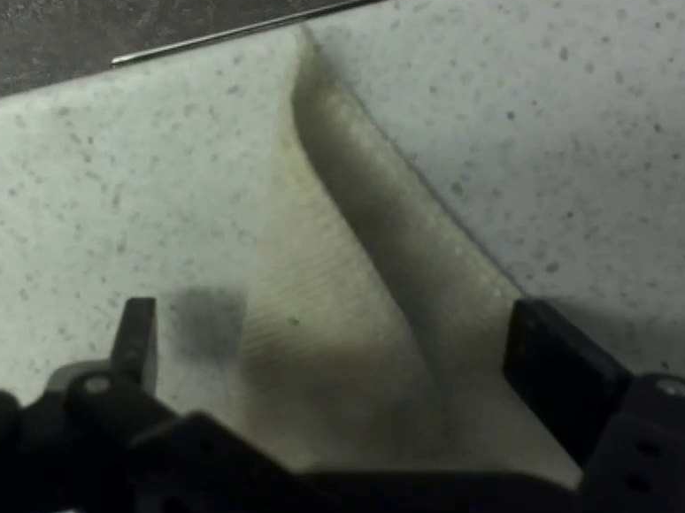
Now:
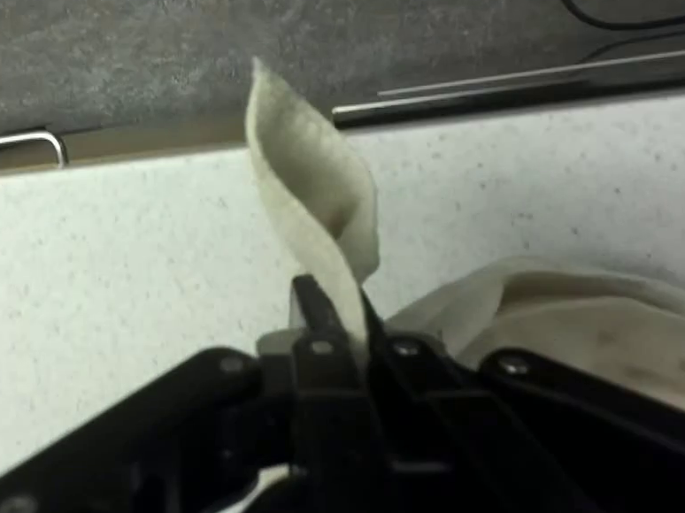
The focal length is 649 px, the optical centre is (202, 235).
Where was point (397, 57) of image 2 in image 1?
hidden
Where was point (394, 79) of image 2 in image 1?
hidden
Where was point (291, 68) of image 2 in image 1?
hidden
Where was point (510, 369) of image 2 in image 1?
on the gripper
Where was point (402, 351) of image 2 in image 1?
on the gripper
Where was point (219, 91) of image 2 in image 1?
hidden
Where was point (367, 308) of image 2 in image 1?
on the gripper
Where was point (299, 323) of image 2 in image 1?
on the gripper
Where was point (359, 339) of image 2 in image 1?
on the gripper
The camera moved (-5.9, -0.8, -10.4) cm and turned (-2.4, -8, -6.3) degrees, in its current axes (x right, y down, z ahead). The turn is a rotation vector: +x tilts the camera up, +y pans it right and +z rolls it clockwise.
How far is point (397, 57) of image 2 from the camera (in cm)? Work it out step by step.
Match in image 1: hidden, so can't triangulate
Depth by eye ≈ 109.2 cm
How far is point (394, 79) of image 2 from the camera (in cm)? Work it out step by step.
Match in image 1: hidden, so can't triangulate
Depth by eye ≈ 110.3 cm
